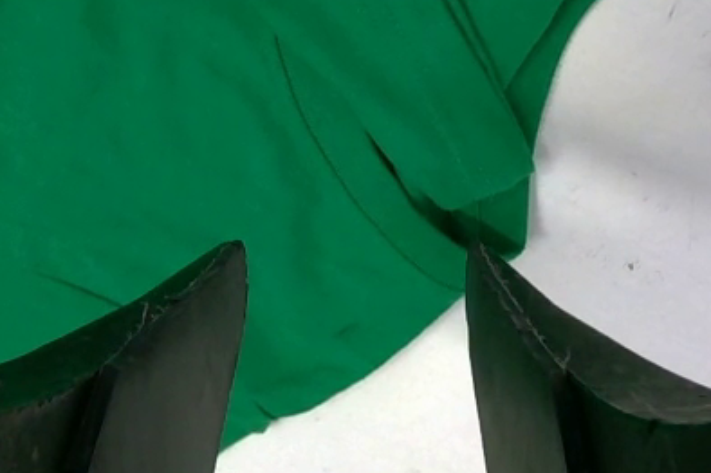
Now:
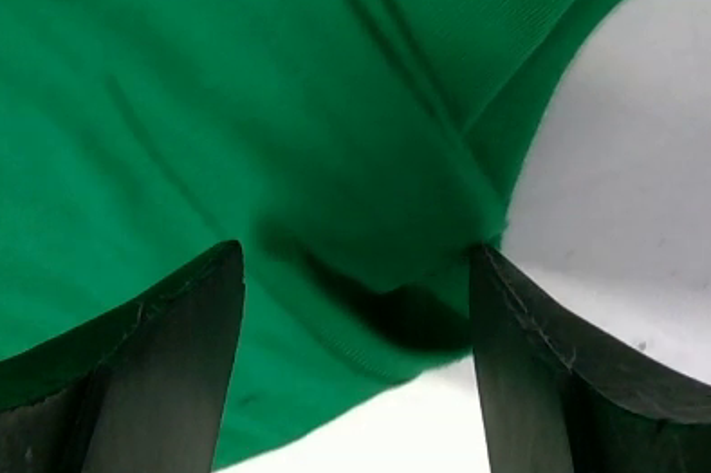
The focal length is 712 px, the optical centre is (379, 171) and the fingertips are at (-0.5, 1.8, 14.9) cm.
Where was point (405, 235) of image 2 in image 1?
[467, 165]
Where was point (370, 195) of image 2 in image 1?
[446, 135]
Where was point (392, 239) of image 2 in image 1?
[459, 168]
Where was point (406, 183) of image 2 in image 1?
[470, 123]
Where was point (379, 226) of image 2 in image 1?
[451, 159]
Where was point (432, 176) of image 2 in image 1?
[486, 117]
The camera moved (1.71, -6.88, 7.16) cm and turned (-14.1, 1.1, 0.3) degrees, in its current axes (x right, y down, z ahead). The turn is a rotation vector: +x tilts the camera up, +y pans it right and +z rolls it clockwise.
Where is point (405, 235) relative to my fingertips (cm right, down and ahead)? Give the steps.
Match in image 1: (467, 165)
Lens distortion: small
Without the rotation = (467, 165) rotated by (14.1, -1.1, -0.3) degrees = (455, -14)
Shift in y = -14 − 235 = -249 px
Pixels from centre = -14 − 171 = -185 px
Depth = (focal length × move down − pixels from centre × move ahead) / shift = (712 × (-6.88) − (-185) × 7.16) / (-249) = (-4898.56 − (-1324.6)) / (-249) = -3573.96 / (-249) = 14.4 cm
Right of the camera = (x − centre x) × depth / focal length = (405 − 379) × 14.4 / 712 = 0.5 cm
Down from the camera = (y − centre y) × depth / focal length = (235 − 171) × 14.4 / 712 = 1.3 cm
Offset = (right, down, depth) − fingertips = (0.5, 1.3, 14.4) − (-0.5, 1.8, 14.9) = (1.0, -0.5, -0.5) cm
Between the fingers? yes
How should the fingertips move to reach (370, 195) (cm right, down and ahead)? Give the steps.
Match in image 1: (446, 135)
Lens distortion: small
Without the rotation = (446, 135) rotated by (14.1, -1.1, -0.3) degrees = (434, -47)
Shift in y = -47 − 195 = -242 px
Pixels from centre = -47 − 171 = -218 px
Depth = (focal length × move down − pixels from centre × move ahead) / shift = (712 × (-6.88) − (-218) × 7.16) / (-242) = (-4898.56 − (-1560.88)) / (-242) = -3337.68 / (-242) = 13.8 cm
Right of the camera = (x − centre x) × depth / focal length = (370 − 379) × 13.8 / 712 = -0.2 cm
Down from the camera = (y − centre y) × depth / focal length = (195 − 171) × 13.8 / 712 = 0.5 cm
Offset = (right, down, depth) − fingertips = (-0.2, 0.5, 13.8) − (-0.5, 1.8, 14.9) = (0.3, -1.3, -1.1) cm
Between the fingers? maybe
